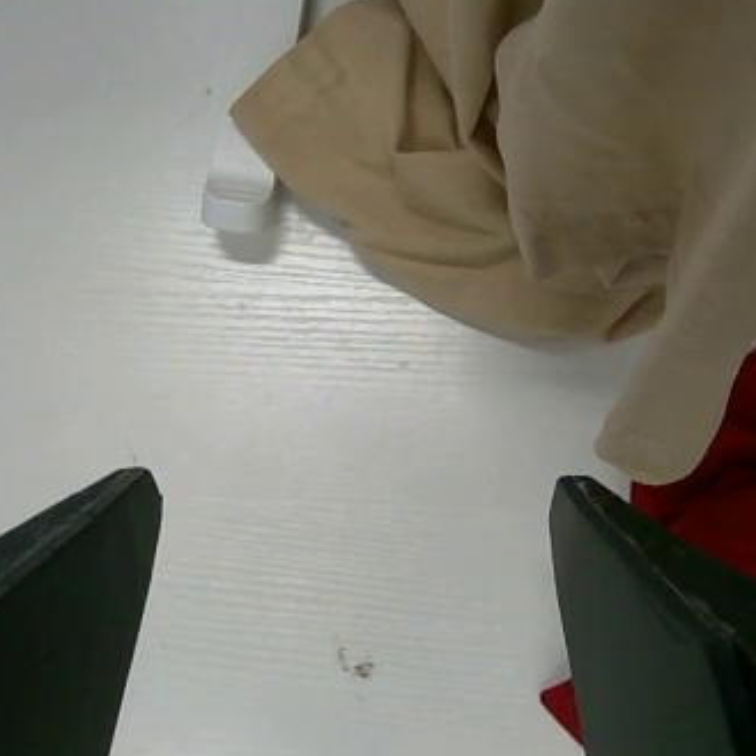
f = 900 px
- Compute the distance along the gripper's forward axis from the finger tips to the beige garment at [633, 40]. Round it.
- About 9 cm along the axis.
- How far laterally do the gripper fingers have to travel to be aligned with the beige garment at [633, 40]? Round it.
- Close to 6 cm to the right.
